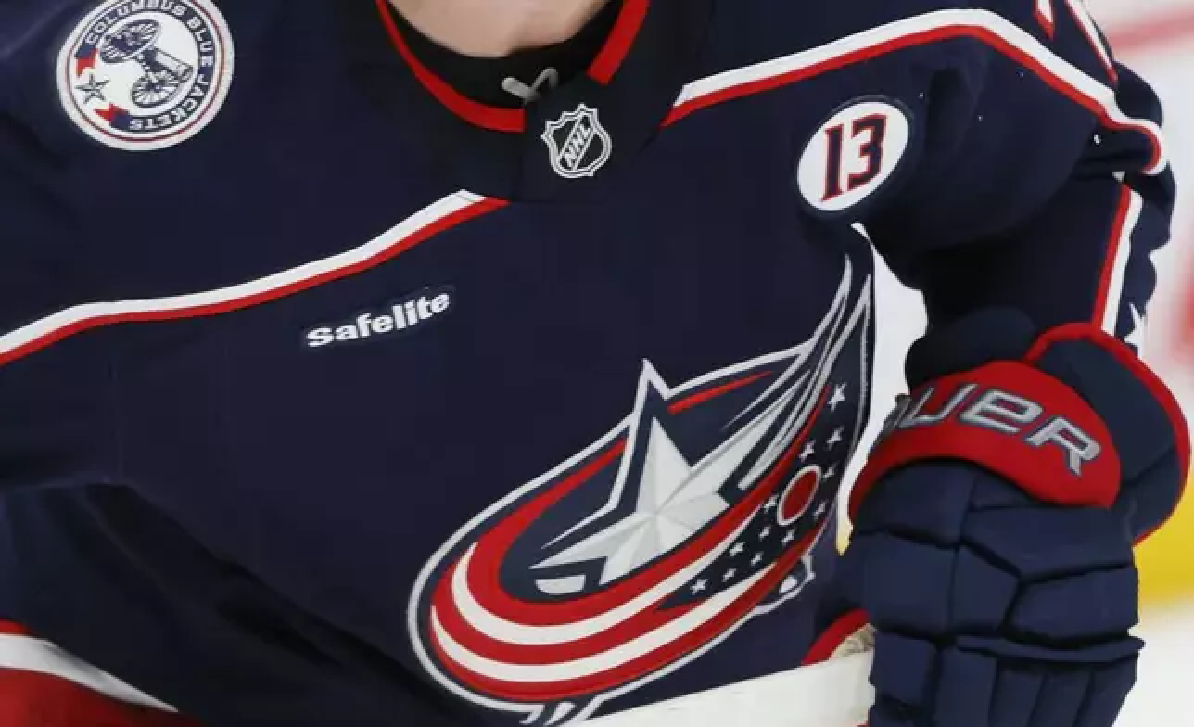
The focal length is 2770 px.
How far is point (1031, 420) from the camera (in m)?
1.868
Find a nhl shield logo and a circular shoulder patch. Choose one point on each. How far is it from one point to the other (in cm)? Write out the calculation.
Nhl shield logo: at (577, 143), depth ≈ 170.8 cm
Circular shoulder patch: at (853, 154), depth ≈ 181.8 cm
Difference across the image ≈ 18.0 cm
Depth difference = 181.8 − 170.8 = 11.0 cm
Total distance = √(difference across the image² + depth difference²) = √(18.0² + 11.0²) = 21.1 cm
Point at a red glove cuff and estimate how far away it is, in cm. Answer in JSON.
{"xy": [1003, 434], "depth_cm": 185.7}
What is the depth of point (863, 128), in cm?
181.4
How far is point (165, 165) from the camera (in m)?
1.652
